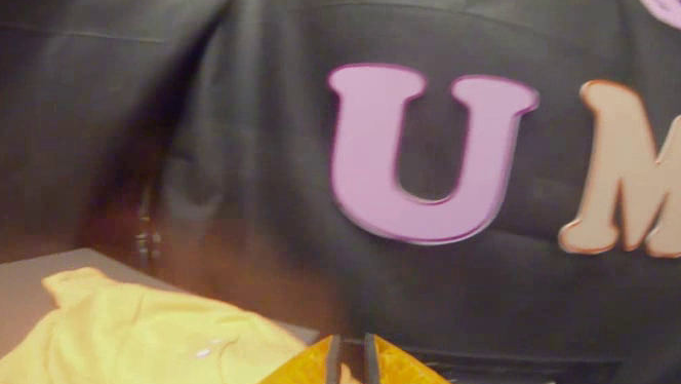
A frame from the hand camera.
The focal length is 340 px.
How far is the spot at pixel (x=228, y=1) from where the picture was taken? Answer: Approximately 51.5 cm
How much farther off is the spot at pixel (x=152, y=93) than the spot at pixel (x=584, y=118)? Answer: Approximately 9.5 cm
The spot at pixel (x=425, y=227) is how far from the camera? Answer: Approximately 48.1 cm
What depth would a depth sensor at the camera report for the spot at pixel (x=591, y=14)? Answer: Approximately 37.6 cm
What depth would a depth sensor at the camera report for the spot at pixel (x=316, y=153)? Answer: Approximately 53.5 cm
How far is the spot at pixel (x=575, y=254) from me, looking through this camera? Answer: Approximately 40.7 cm
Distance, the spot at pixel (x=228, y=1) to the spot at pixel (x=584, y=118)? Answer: Approximately 64.7 cm
